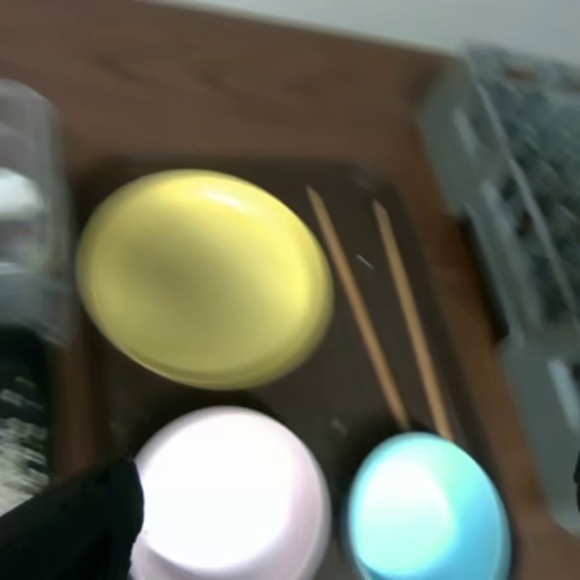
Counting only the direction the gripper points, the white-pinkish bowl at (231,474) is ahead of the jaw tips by 193 millimetres.
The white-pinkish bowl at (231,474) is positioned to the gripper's left.
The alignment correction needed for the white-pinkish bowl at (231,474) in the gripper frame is 84 millimetres left and 196 millimetres down.
